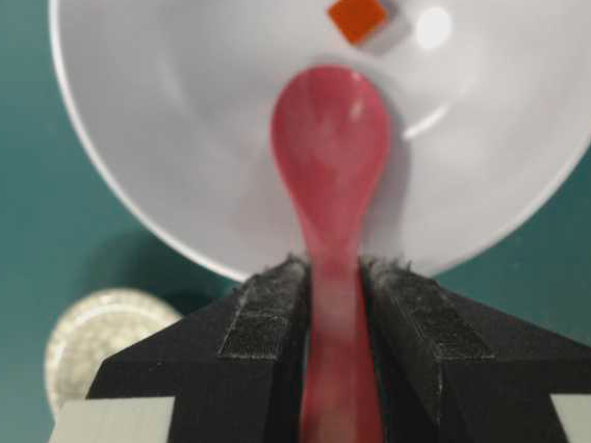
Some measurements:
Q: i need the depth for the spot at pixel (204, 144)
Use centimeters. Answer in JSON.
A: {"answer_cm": 21.9}
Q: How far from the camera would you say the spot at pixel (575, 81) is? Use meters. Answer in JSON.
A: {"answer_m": 0.179}
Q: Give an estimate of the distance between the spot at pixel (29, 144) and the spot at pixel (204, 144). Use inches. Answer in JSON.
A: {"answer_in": 3.5}
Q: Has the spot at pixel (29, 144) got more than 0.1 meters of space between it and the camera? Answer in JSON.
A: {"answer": true}
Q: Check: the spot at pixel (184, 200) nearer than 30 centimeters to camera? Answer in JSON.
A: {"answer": true}
